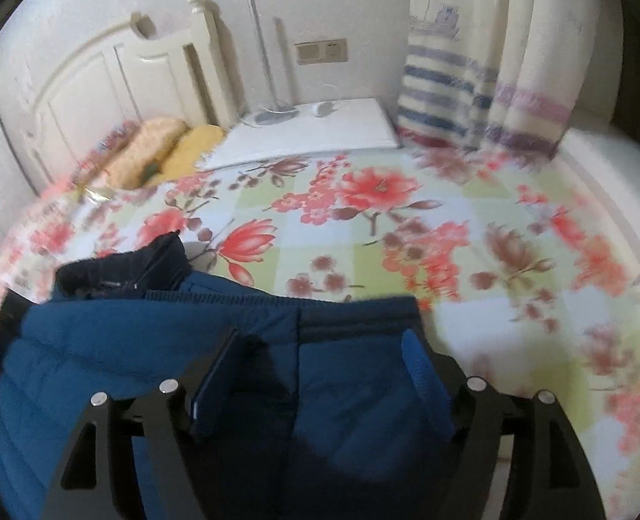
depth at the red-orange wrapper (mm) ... can't see any red-orange wrapper
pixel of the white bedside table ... (315, 128)
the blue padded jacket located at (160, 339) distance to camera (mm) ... 134
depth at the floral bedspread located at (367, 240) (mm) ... 227
